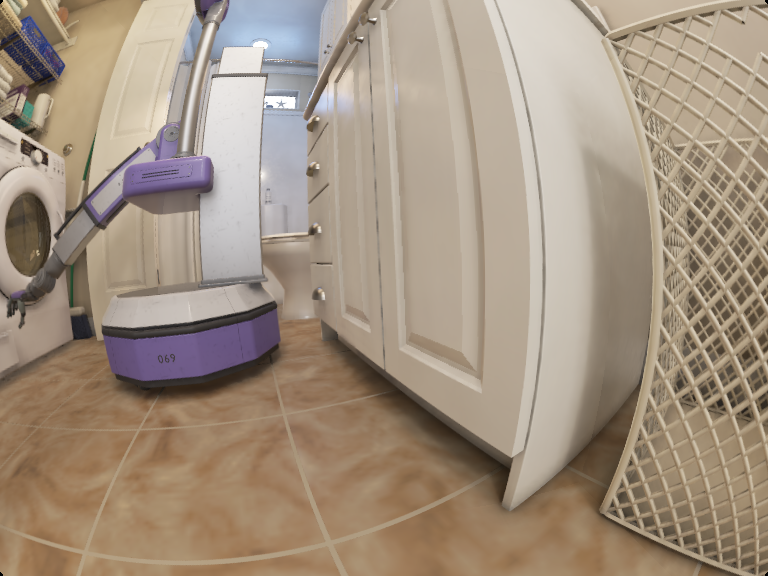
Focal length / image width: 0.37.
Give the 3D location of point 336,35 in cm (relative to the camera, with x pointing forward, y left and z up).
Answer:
(118.9, 27.3, 145.2)

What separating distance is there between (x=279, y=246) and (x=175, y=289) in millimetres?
653

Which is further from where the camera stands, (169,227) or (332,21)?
(169,227)

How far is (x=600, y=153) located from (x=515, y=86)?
179mm

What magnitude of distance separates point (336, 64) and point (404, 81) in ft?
1.389

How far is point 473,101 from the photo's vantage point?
0.232 meters

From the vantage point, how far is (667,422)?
0.963ft

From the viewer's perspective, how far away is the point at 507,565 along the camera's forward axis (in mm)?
172

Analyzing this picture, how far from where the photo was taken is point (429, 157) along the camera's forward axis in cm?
31.4

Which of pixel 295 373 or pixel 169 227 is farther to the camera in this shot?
pixel 169 227

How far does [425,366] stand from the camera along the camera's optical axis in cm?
36.6

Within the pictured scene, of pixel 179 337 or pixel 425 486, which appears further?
pixel 179 337

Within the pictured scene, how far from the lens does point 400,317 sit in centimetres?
42.4

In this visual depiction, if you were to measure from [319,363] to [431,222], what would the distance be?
61.3cm

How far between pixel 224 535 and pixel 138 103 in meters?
1.725

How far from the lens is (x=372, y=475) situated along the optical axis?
34.7 cm

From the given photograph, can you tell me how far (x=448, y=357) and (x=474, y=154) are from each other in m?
0.228

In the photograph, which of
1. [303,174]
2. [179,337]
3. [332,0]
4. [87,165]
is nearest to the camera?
[179,337]

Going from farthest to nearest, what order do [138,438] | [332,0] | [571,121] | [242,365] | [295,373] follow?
[332,0] → [295,373] → [242,365] → [138,438] → [571,121]

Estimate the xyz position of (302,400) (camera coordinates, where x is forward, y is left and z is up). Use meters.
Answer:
(0.579, 0.178, -0.246)

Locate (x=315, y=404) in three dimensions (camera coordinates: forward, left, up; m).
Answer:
(0.563, 0.145, -0.246)

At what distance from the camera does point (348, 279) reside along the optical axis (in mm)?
622

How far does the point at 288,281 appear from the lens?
1.394 m
